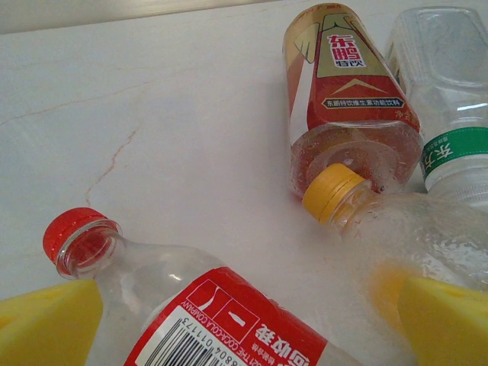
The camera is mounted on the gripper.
Q1. Which way to the red-capped bottle @ (152, 282) from the tool tip, left or right?
A1. left

Q2. How far off is the red-capped bottle @ (152, 282) from whoever took this picture?
A2. 5.8 inches

